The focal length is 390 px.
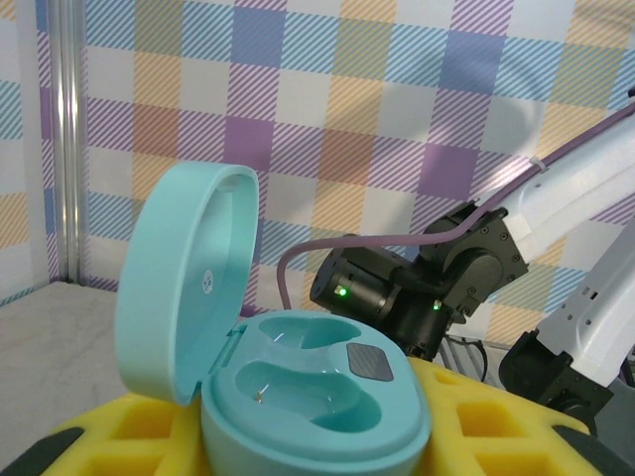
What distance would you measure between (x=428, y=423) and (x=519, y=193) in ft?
0.98

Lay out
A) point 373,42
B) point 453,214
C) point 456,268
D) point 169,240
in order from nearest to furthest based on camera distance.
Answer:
point 169,240 → point 456,268 → point 453,214 → point 373,42

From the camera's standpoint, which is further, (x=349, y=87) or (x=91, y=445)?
(x=349, y=87)

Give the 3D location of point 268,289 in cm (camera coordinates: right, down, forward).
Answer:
(-8.4, 9.7, 75.6)

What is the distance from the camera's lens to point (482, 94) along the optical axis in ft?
2.06

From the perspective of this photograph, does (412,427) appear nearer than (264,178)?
Yes

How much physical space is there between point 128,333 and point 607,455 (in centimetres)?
7.8

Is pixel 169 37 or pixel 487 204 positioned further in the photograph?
pixel 169 37

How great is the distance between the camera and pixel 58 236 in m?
0.75

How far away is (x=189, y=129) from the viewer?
703mm

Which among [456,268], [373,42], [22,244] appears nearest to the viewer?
[456,268]

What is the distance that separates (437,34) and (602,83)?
0.882 feet

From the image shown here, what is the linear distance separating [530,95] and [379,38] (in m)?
0.26

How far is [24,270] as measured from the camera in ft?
2.25

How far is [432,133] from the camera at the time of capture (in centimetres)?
65.2

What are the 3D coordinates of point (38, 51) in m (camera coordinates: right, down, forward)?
(-0.457, -0.315, 0.644)

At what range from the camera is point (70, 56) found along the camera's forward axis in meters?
0.67

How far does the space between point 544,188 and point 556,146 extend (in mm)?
401

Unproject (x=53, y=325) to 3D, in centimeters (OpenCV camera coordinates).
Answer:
(-38.7, 13.0, 57.7)

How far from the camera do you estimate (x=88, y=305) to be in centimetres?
65.2

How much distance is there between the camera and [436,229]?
0.35 metres

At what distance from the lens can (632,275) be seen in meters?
0.34

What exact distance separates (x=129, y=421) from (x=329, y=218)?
0.65 metres
